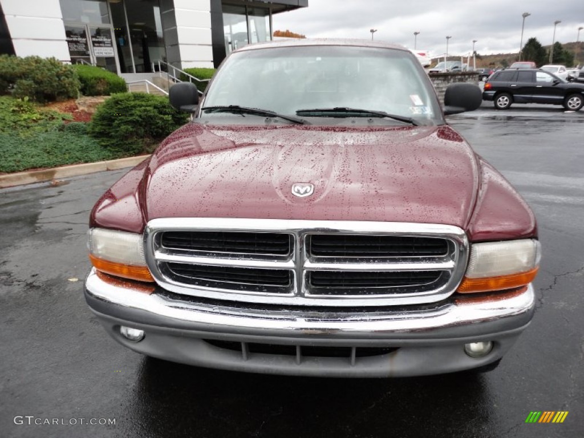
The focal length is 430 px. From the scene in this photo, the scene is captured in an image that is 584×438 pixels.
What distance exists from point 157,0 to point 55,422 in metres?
19.1

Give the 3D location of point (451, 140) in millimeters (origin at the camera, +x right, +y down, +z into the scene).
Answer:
(947, -466, 2535)

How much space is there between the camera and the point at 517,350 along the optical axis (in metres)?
2.63

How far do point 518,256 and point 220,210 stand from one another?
1270 millimetres

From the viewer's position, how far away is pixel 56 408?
2238 mm

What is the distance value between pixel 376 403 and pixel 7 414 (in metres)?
1.92

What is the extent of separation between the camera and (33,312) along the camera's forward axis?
3184 millimetres

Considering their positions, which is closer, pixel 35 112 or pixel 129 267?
pixel 129 267

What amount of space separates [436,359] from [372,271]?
47 cm

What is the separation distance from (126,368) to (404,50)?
10.5ft

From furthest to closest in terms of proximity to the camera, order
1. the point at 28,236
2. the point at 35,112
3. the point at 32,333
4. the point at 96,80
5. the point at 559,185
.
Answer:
1. the point at 96,80
2. the point at 35,112
3. the point at 559,185
4. the point at 28,236
5. the point at 32,333

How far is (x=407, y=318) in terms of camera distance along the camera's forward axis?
1755 millimetres

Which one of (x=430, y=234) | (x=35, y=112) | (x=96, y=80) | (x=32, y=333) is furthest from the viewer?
(x=96, y=80)

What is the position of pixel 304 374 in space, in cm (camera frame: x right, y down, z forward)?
(6, 67, 185)

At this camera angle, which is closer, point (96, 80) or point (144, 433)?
point (144, 433)

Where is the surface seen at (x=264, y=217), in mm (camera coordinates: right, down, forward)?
(-113, -8, 1739)

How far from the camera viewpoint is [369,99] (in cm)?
304

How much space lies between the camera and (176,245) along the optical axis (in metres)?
1.87

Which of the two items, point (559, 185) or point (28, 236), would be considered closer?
point (28, 236)

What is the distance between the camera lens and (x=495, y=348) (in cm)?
186

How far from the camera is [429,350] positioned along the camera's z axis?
5.88 ft

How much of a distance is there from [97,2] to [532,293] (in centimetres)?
1961

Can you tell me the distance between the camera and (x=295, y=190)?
1.85m
